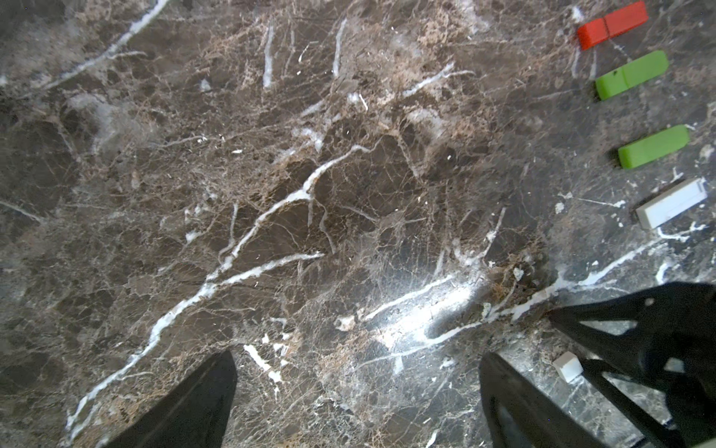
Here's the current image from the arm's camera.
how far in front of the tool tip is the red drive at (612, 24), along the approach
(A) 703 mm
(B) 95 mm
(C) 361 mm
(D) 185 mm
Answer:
D
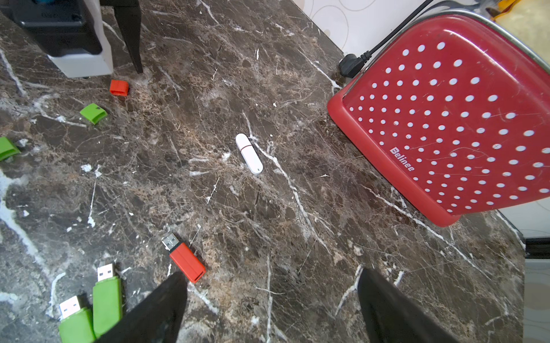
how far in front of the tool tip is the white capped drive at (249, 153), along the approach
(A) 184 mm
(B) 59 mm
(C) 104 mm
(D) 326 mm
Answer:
A
